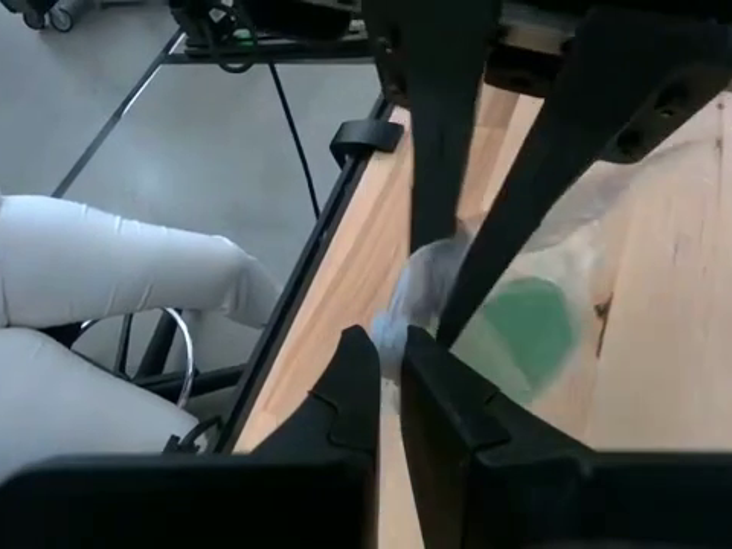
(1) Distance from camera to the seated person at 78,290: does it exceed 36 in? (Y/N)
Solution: N
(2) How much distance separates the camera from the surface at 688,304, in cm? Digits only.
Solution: 26.4
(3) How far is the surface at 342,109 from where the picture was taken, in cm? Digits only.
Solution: 150.8
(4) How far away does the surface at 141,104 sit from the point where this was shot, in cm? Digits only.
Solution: 194.7
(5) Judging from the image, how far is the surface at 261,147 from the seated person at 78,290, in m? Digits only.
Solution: 1.026
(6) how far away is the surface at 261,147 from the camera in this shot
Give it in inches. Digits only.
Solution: 61.8
